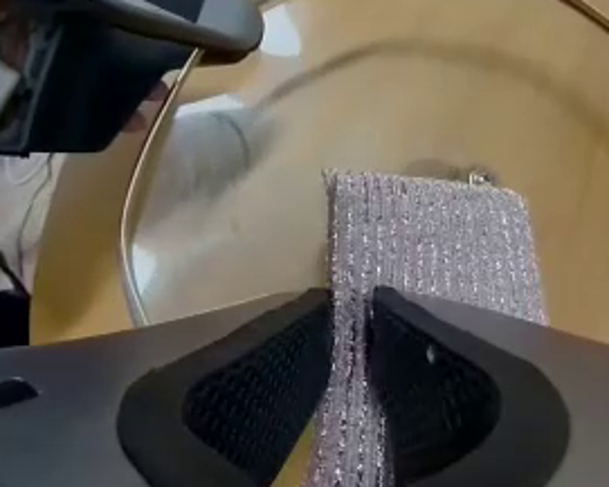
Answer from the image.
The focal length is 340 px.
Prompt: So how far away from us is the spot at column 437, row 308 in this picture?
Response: 4.0 in.

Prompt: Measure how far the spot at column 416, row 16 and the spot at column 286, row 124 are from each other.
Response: 5.9 in.

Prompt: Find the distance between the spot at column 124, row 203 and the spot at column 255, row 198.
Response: 3.2 in.

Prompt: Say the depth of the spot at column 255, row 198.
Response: 7.6 in.

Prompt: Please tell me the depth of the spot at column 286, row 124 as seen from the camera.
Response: 8.0 in.

